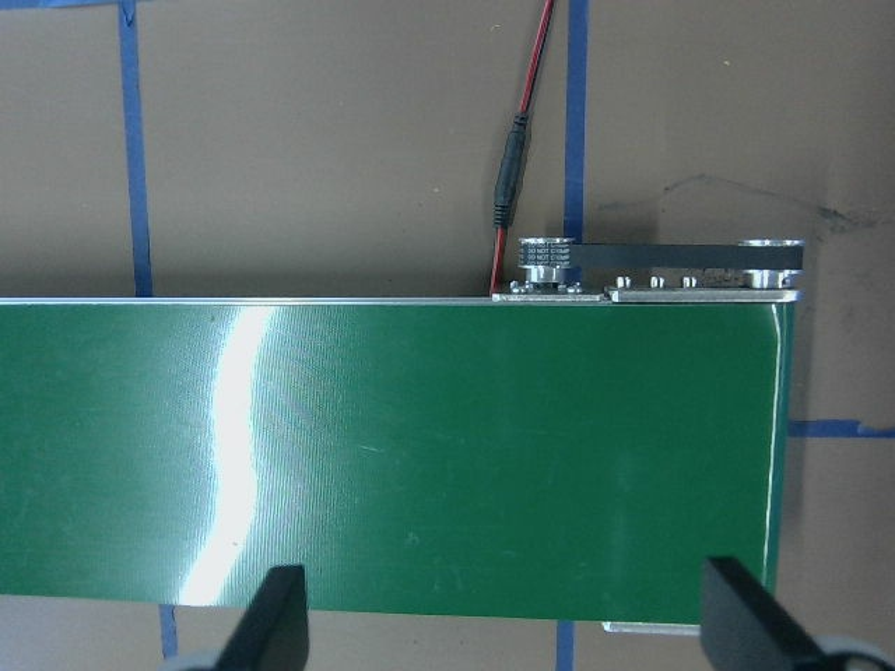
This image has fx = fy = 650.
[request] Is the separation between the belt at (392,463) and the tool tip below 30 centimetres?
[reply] Yes
